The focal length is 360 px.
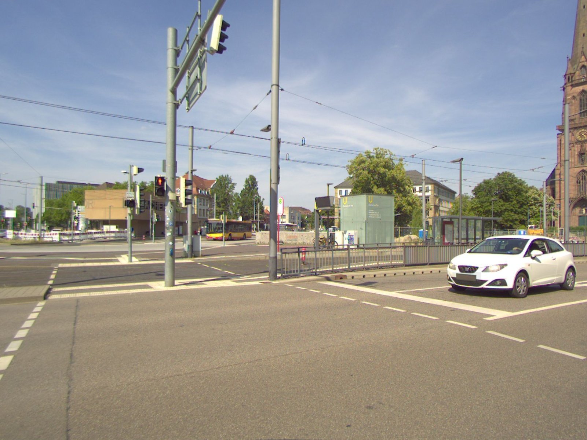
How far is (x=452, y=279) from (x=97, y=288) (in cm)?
880

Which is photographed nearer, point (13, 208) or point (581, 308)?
point (581, 308)

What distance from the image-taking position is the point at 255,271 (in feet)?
42.9

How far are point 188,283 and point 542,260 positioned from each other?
9.10 meters

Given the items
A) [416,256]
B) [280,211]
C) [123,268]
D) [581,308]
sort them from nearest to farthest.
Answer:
[581,308], [123,268], [416,256], [280,211]

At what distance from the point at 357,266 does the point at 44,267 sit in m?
12.4

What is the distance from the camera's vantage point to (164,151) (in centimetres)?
1005

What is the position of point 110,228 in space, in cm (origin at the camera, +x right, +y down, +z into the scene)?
(-2650, 126, 5195)

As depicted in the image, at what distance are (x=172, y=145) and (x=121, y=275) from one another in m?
4.98

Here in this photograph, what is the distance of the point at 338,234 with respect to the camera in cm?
2885

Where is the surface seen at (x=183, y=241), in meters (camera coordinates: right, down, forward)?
(-6.38, 1.22, 20.88)

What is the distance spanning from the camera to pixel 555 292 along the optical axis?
837 cm

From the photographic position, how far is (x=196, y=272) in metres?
13.1

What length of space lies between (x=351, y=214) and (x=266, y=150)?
18.6 meters

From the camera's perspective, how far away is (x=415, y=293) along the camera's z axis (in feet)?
27.2

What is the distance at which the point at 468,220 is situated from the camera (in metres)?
34.5

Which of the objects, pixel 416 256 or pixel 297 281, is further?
pixel 416 256

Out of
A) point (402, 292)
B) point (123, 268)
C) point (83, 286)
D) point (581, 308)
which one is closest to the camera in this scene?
point (581, 308)

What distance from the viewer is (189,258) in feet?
61.4

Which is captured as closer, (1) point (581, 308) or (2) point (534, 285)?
(1) point (581, 308)

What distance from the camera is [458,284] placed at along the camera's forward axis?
947 cm

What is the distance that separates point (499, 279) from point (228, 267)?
32.0 ft

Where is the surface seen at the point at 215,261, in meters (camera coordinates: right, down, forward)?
(-3.83, 1.95, 17.61)
